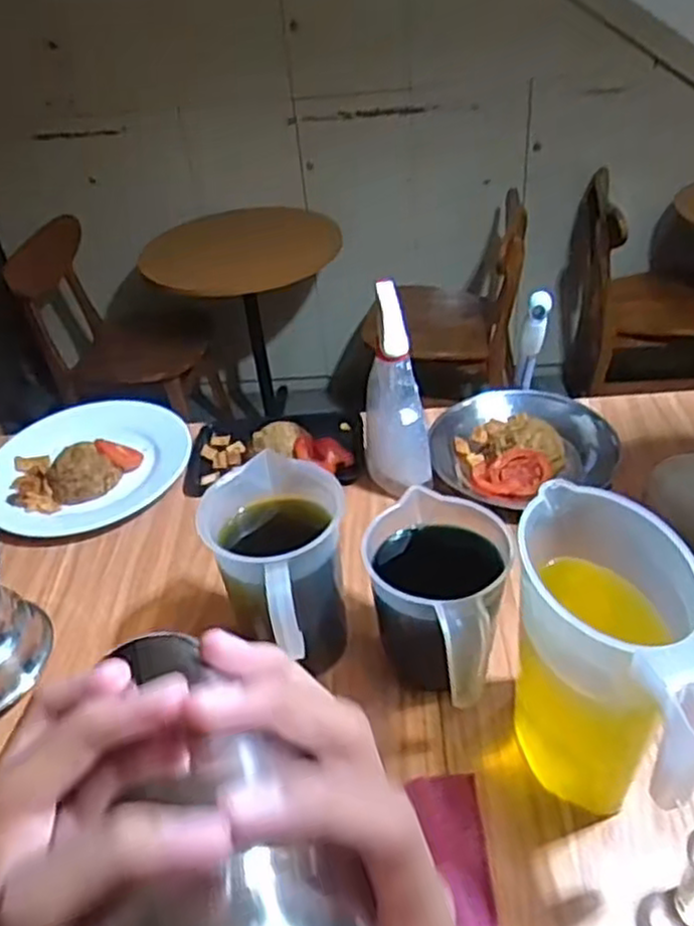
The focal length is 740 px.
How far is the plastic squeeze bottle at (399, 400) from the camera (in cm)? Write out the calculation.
Endpoints: (380, 280), (402, 495)
Physical size ≈ 23.4 cm
Apparent size = √((402 − 380)² + (495 − 280)²) = 216 px
Distance = focal length × physical size ÷ apparent size = 740 × 23.4 ÷ 216 = 80.2 cm
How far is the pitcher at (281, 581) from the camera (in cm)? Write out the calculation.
Endpoints: (305, 461), (309, 672)
Physical size ≈ 18.1 cm
Apparent size = √((309 − 305)² + (672 − 461)²) = 211 px
Distance = focal length × physical size ÷ apparent size = 740 × 18.1 ÷ 211 = 63.5 cm
